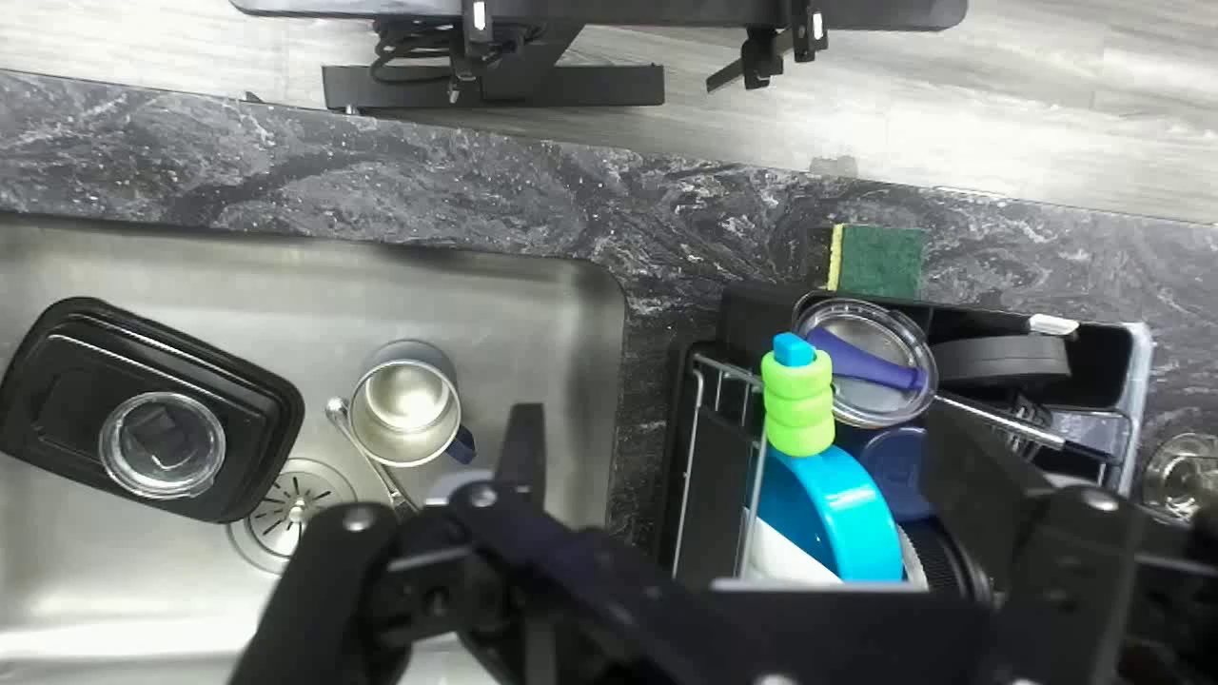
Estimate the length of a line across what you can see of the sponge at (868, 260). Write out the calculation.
Physical size ≈ 8.2 cm
Endpoints: (831, 257), (926, 265)
Size in pixels = √((926 - 831)² + (265 - 257)²) = 95 px
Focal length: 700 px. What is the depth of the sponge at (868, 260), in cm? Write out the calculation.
Depth = focal length × physical size / size in pixels = 700 × 8.2 / 95 = 60.4 cm
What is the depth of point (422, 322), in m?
0.650
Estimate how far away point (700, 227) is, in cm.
54.3
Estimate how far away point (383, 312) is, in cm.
64.0
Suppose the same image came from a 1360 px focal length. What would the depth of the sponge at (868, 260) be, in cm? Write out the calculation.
Depth = focal length × physical size / size in pixels = 1360 × 8.2 / 95 = 117.4 cm
